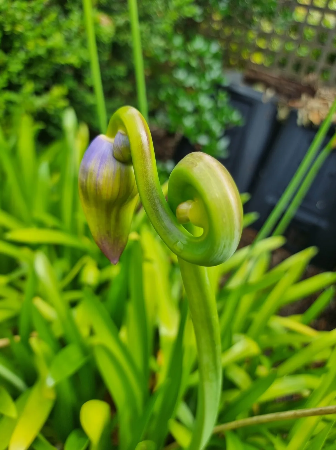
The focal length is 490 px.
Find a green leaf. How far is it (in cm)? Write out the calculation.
Pixel: (158, 298)
Opposite edges: (147, 227), (164, 380)
Apparent span = √((164 − 147)² + (380 − 227)²) = 154 px
Physical span ≈ 15.4 cm
Depth = focal length × physical span ÷ apparent span = 490 × 15.4 ÷ 154 = 49.0 cm
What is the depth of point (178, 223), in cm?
26.5
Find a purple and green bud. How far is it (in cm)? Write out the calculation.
Pixel: (107, 193)
Opposite edges: (103, 134), (113, 263)
Apparent span = √((113 − 103)² + (263 − 134)²) = 129 px
Physical span ≈ 7.6 cm
Depth = focal length × physical span ÷ apparent span = 490 × 7.6 ÷ 129 = 28.9 cm
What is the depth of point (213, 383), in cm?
31.4
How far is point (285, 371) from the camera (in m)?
0.456
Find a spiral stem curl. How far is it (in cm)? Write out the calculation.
Pixel: (180, 191)
Opposite edges: (114, 113), (231, 253)
Apparent span = √((231 − 114)² + (253 − 113)²) = 182 px
Physical span ≈ 9.7 cm
Depth = focal length × physical span ÷ apparent span = 490 × 9.7 ÷ 182 = 26.1 cm
